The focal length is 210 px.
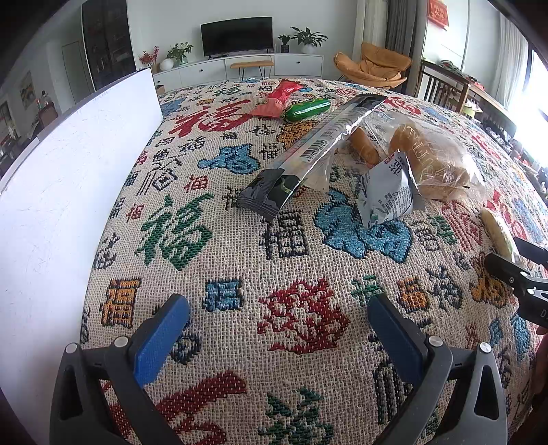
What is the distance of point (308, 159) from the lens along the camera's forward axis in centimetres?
14.7

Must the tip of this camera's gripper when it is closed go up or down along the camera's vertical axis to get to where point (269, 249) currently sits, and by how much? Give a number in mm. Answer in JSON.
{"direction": "up", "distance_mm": 26}

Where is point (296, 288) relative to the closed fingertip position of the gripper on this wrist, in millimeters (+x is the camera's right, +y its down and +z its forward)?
(11, -5, -13)

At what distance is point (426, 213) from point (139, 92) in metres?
0.355

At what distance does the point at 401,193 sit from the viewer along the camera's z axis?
0.405 feet

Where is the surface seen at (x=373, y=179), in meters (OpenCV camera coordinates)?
(0.069, -0.040, 0.137)

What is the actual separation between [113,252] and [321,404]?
6.92 inches

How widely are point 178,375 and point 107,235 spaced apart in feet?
0.435

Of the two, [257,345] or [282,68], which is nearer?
[257,345]

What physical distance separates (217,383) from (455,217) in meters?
0.233

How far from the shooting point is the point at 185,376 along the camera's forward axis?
0.086 metres

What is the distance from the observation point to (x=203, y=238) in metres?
0.138

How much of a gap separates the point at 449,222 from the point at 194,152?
266 millimetres

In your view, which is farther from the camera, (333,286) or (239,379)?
(333,286)

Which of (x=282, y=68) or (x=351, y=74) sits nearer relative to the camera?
(x=351, y=74)

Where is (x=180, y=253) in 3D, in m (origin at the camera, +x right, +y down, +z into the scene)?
(-0.065, 0.012, 0.131)

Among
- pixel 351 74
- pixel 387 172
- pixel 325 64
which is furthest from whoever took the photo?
pixel 325 64

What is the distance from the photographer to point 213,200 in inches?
6.25

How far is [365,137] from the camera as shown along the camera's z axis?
0.183 m

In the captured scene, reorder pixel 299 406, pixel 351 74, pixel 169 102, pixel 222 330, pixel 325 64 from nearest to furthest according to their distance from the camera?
1. pixel 299 406
2. pixel 222 330
3. pixel 169 102
4. pixel 351 74
5. pixel 325 64

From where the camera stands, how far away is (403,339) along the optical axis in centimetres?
6.6

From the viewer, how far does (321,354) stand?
9.5cm

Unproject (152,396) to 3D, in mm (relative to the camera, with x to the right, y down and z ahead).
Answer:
(-68, 88, 75)

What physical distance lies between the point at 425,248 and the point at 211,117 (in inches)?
11.98

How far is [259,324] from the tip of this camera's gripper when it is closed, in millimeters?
30

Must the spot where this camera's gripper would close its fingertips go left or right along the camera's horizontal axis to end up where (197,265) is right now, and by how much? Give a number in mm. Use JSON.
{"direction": "left", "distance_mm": 50}

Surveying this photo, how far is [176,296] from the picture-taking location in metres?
0.098
